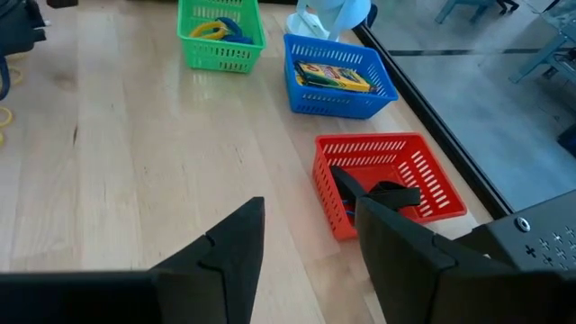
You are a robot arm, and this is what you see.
Depth of the yellow-green crayon box located at (337, 76) from the viewer? Use a full sentence. Answer: The yellow-green crayon box located at (337, 76) appears at a camera distance of 42.6cm.
The spot at (400, 174) is how far from the camera? Use a full sentence. Answer: The camera sees the spot at (400, 174) at a depth of 39.3cm.
Give me the direct distance from the spot at (319, 261) to the yellow-green crayon box located at (337, 76). Use a full sentence. Answer: The spot at (319, 261) and the yellow-green crayon box located at (337, 76) are 26.1cm apart.
Find the depth of the spot at (161, 70). Use a full sentence. Answer: The spot at (161, 70) appears at a camera distance of 39.3cm.
What's the distance to the spot at (346, 179) from the camera position? Use a full sentence. Answer: The spot at (346, 179) lies at roughly 34.4cm from the camera.
Is the spot at (465, 195) more distant from the camera than 81cm? Answer: no
does the spot at (458, 251) sit further than 10cm away from the lens Answer: no
